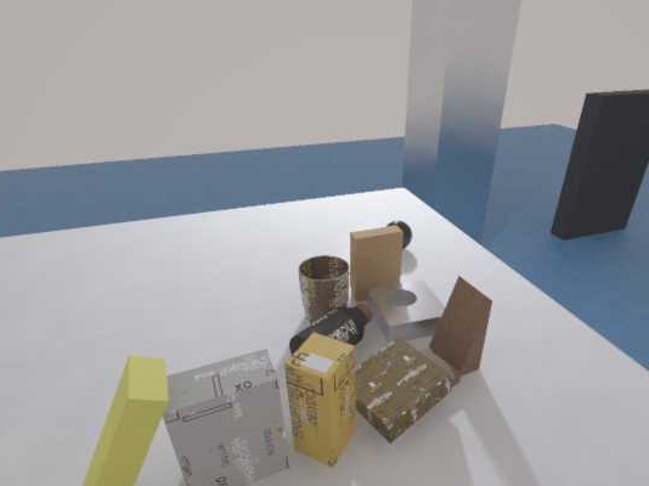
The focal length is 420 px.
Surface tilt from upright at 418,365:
80°
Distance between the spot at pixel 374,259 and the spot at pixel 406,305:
82 millimeters
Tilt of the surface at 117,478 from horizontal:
90°
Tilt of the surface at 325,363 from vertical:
90°
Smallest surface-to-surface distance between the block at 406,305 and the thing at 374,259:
12 millimeters
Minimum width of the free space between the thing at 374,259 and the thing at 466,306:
129 millimeters
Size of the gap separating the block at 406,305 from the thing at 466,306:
16 millimeters
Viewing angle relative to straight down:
63°
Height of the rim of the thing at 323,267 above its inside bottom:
73 millimeters
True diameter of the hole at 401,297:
45 millimeters
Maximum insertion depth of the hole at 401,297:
14 millimeters
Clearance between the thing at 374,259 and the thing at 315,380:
221 millimeters
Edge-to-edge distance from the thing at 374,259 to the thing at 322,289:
18 millimeters
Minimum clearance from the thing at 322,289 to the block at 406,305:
31 millimeters
